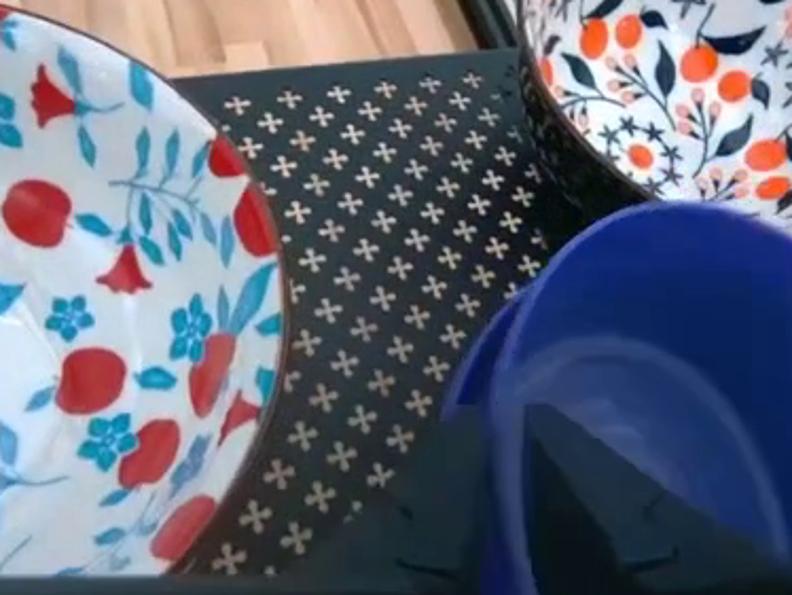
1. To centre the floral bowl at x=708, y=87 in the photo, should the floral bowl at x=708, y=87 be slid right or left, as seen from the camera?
left
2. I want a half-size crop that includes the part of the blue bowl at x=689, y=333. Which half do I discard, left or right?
left
